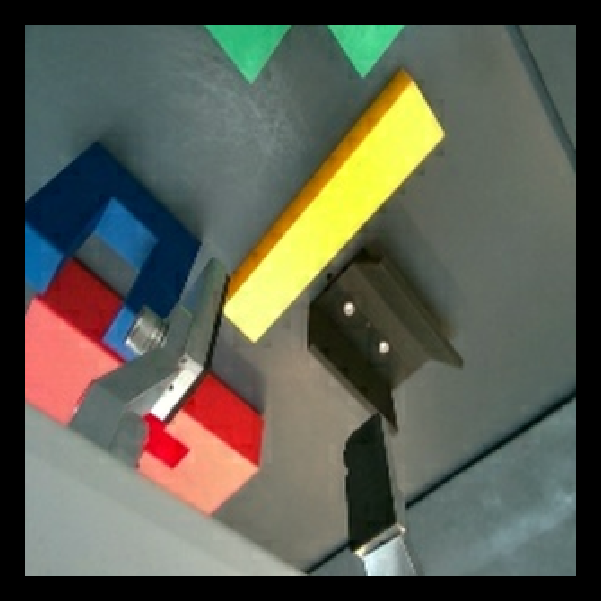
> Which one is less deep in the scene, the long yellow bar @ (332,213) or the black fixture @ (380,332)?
long yellow bar
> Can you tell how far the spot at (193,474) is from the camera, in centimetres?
39.1
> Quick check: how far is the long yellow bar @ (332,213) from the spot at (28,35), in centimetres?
23.3
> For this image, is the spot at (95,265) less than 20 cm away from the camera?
nope
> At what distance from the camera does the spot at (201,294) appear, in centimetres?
12.7
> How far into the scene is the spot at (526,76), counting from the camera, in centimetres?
26.3
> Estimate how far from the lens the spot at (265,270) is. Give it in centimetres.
30.1
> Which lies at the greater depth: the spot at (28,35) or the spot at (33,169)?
spot at (33,169)
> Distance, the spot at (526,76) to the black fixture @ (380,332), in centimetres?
19.9
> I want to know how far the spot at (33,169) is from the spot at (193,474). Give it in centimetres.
25.3
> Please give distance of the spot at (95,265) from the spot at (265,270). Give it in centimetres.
16.6
